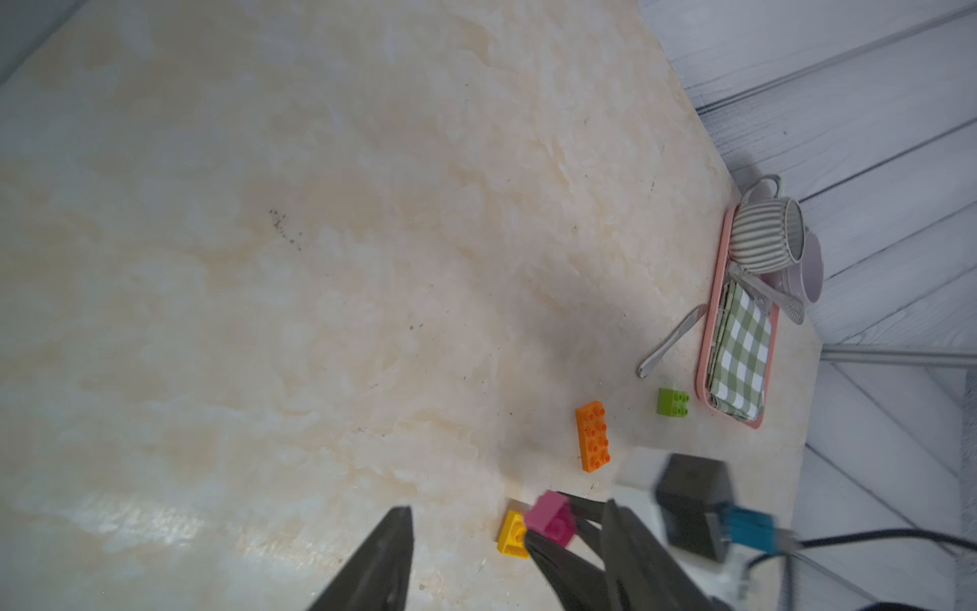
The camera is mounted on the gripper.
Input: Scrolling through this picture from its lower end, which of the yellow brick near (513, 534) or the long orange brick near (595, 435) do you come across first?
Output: the yellow brick
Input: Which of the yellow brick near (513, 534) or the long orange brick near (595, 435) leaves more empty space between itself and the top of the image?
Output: the yellow brick
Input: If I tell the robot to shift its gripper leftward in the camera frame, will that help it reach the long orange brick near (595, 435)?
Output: no
